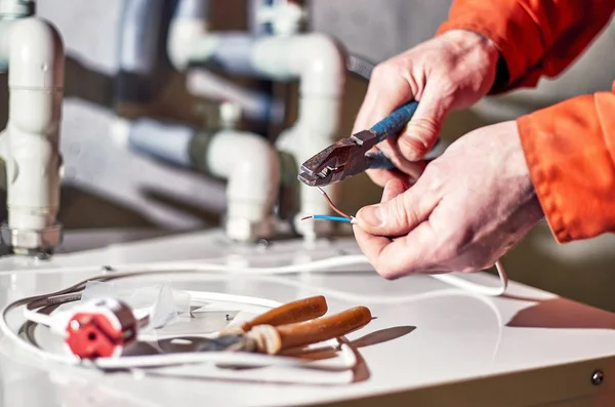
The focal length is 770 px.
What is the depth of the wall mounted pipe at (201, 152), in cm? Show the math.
Endpoints: (120, 119), (260, 238)
Real size ≈ 21.6 cm
Size in the image = √((260 − 120)² + (238 − 119)²) = 184 px
Distance from the camera = focal length × real size / size in the image = 770 × 21.6 / 184 = 90.4 cm
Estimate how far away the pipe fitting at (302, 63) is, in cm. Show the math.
Endpoints: (251, 57), (346, 67)
Real size ≈ 11.3 cm
Size in the image = √((346 − 251)² + (67 − 57)²) = 96 px
Distance from the camera = focal length × real size / size in the image = 770 × 11.3 / 96 = 90.6 cm
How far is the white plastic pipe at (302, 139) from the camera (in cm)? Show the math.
Endpoints: (299, 34), (299, 216)
Real size ≈ 21.9 cm
Size in the image = 216 − 34 = 182 px
Distance from the camera = focal length × real size / size in the image = 770 × 21.9 / 182 = 92.7 cm
